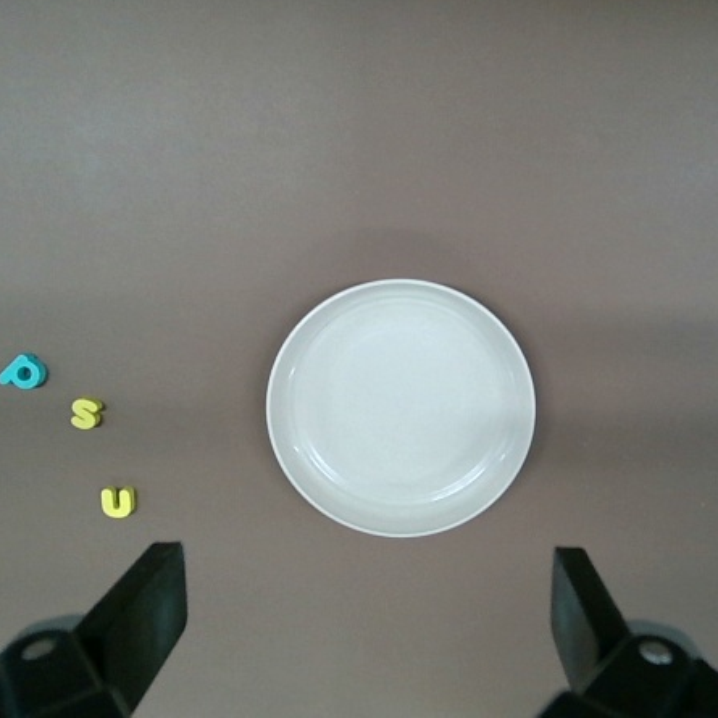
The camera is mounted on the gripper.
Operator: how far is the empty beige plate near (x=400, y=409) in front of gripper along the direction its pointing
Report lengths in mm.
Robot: about 318 mm
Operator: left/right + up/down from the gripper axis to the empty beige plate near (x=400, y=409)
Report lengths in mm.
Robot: right by 3 mm, down by 36 mm
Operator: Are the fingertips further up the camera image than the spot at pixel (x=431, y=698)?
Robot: yes
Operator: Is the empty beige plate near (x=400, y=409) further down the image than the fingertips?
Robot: no
